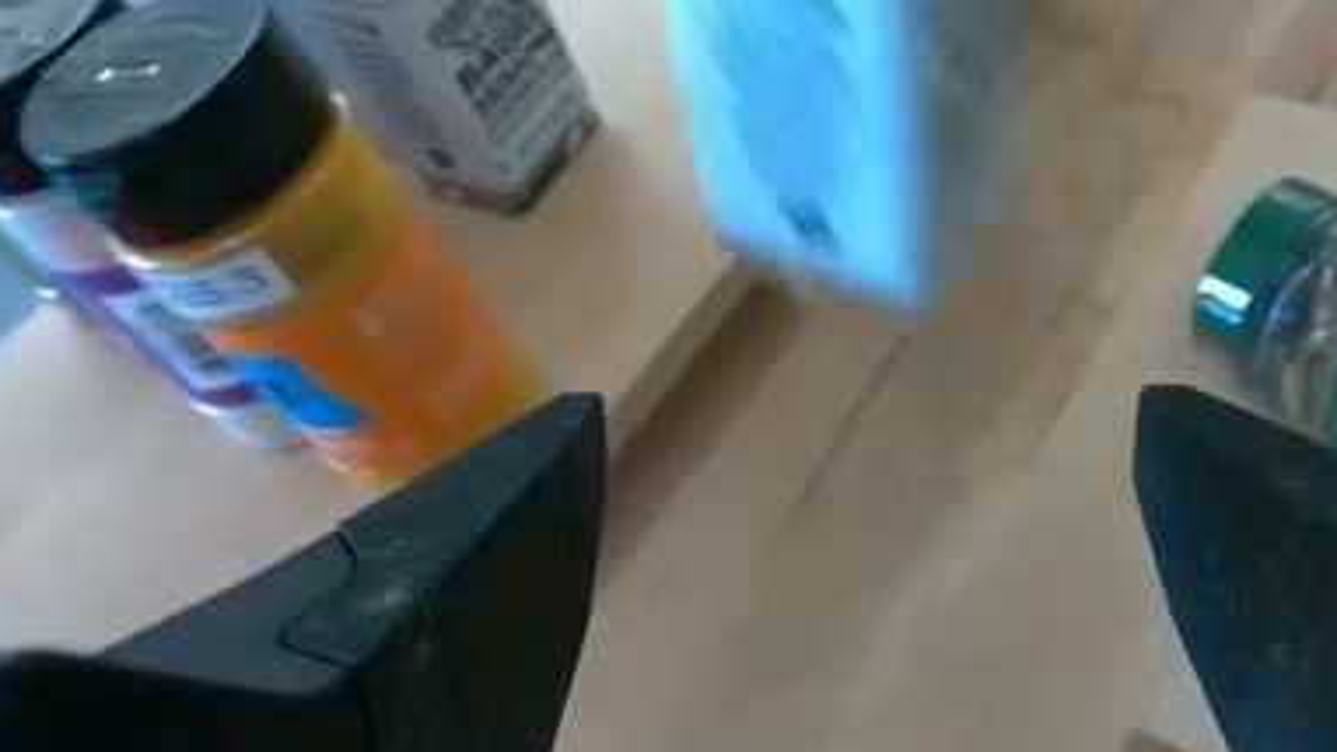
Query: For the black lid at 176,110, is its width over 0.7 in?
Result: yes
